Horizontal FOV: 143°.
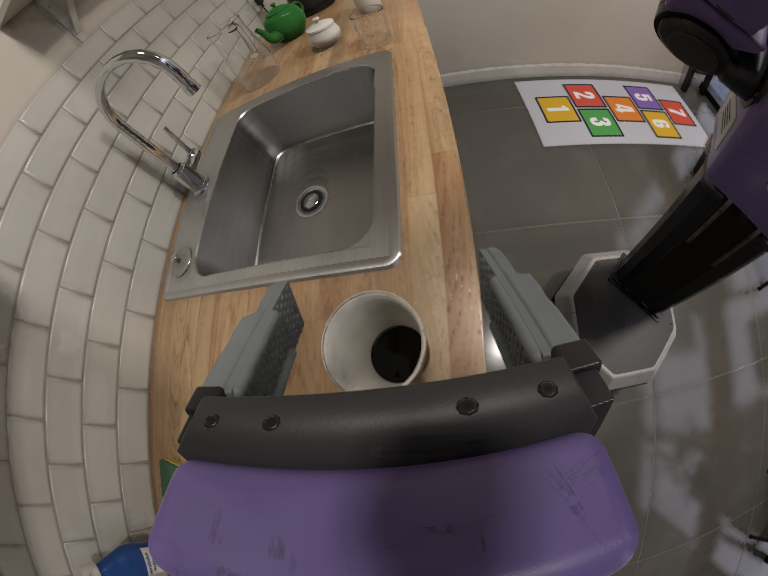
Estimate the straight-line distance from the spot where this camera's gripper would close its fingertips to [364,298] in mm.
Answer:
112

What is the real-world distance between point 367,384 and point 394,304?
79 mm

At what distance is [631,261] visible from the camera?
2.351 feet

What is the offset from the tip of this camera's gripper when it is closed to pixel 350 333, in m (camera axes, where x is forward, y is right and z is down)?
(0.139, -0.033, 0.043)

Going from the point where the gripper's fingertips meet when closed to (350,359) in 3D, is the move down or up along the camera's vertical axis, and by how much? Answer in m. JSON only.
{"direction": "down", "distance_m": 0.068}

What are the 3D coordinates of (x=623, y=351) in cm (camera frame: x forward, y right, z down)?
(77.7, 78.0, 20.7)

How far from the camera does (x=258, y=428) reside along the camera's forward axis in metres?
0.06

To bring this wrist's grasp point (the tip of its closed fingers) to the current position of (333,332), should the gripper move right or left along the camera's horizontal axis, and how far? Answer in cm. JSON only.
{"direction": "left", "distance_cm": 4.6}

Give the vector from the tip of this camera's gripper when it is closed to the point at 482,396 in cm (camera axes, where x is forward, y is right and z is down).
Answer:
(-9.4, 2.0, 2.2)

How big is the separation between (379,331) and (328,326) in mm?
82

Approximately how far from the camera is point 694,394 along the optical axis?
78.2 cm

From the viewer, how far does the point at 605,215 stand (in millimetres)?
1145

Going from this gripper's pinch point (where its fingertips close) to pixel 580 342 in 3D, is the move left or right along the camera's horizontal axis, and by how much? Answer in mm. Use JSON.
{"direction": "right", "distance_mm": 55}

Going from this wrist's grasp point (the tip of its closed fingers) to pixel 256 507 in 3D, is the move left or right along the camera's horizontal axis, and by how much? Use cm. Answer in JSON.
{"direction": "left", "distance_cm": 2.4}

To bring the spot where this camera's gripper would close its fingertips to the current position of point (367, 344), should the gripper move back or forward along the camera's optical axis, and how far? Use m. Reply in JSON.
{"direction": "forward", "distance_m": 0.171}

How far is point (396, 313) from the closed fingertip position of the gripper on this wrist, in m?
0.14

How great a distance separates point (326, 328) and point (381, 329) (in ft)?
0.28

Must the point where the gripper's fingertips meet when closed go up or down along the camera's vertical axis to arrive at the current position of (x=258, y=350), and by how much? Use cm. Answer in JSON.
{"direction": "down", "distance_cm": 2.3}

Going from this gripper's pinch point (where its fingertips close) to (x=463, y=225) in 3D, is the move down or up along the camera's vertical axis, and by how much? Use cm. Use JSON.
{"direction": "up", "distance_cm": 7.8}

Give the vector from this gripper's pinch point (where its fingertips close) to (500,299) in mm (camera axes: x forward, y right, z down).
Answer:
(-46, 42, 4)
